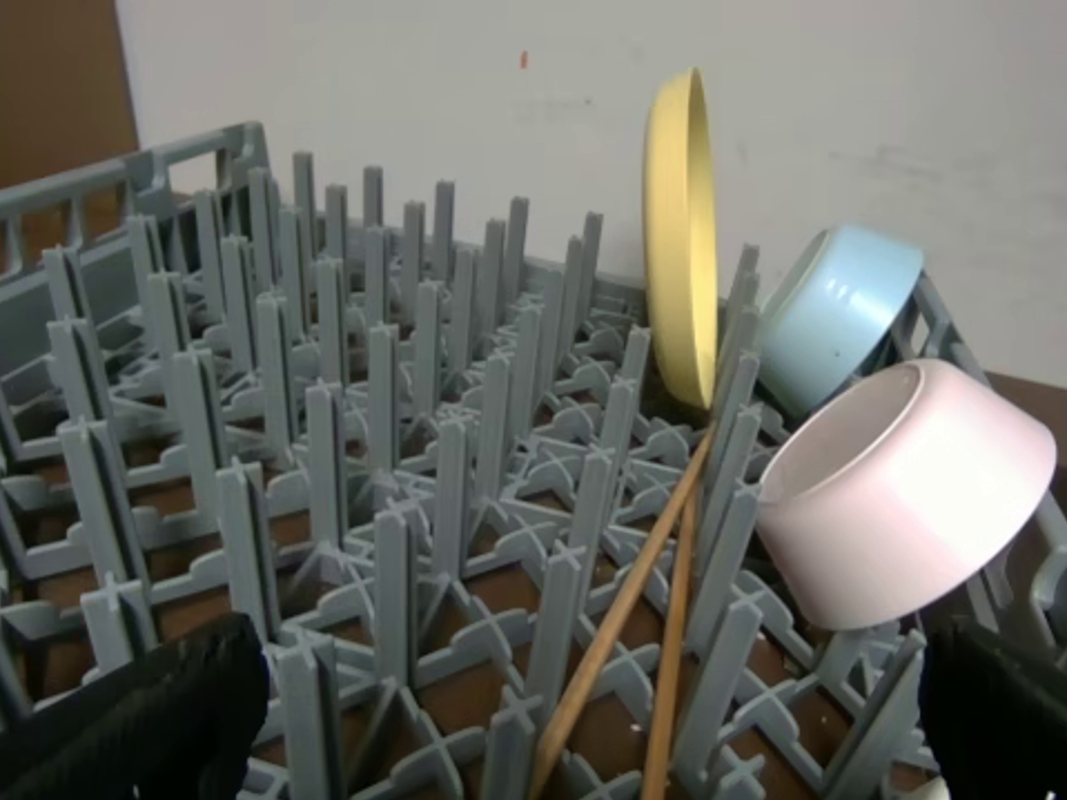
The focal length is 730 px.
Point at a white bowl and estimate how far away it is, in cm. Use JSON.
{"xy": [907, 475], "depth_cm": 24.2}
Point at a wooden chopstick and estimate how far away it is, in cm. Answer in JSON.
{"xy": [586, 676], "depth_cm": 24.6}
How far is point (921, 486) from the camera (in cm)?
24.0
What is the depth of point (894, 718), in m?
0.232
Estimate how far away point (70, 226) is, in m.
0.386
